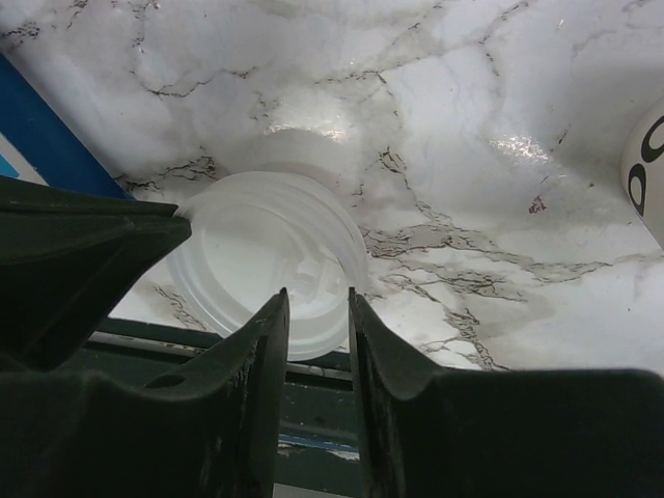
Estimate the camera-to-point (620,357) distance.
218 millimetres.
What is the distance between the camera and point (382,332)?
105 millimetres.
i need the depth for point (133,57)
180 millimetres.
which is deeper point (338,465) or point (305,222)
Point (338,465).
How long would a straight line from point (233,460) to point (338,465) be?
268 millimetres.
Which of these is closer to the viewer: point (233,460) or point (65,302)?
Point (233,460).
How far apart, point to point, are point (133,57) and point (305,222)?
107 millimetres.
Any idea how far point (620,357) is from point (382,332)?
186 millimetres.
